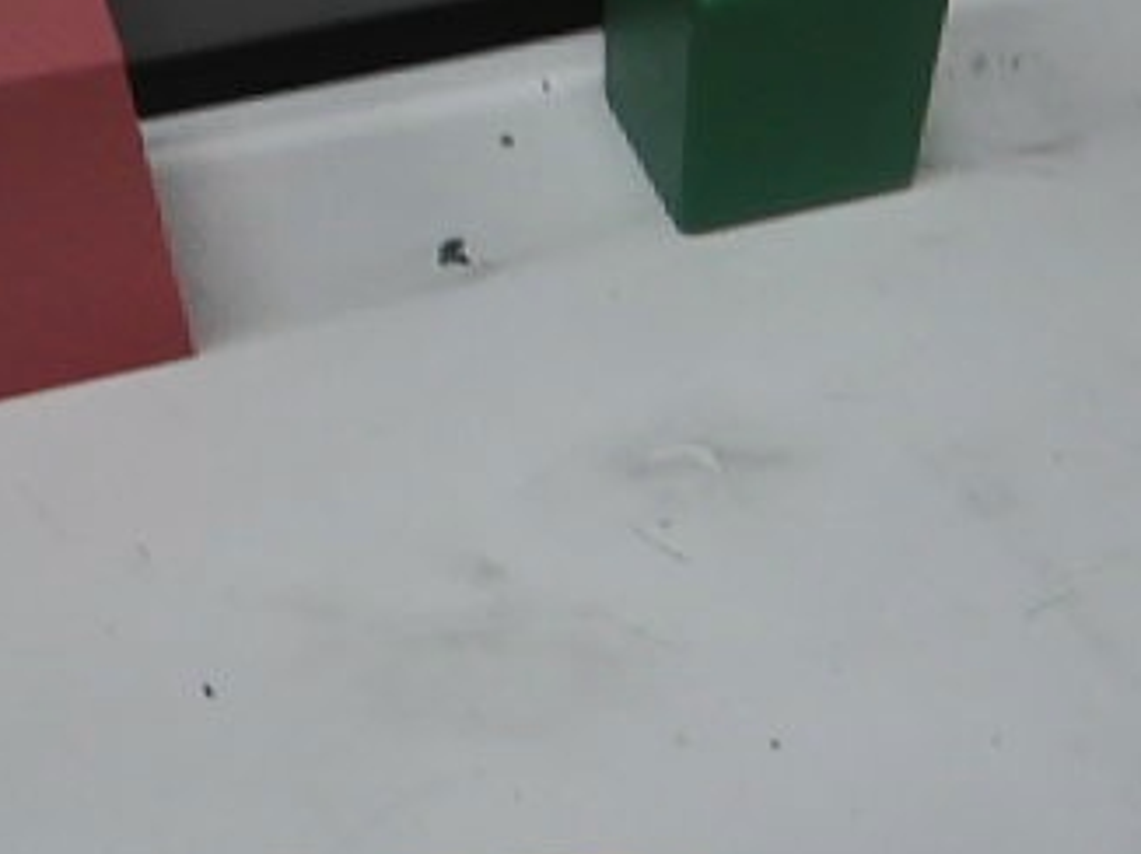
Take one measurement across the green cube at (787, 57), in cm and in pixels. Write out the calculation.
Physical size ≈ 6.5 cm
Edges: (607, 57), (936, 57)
Size in pixels = 936 - 607 = 329 px
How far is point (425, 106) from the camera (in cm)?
35.3
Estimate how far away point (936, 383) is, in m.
0.30
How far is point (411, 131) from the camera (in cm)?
34.8
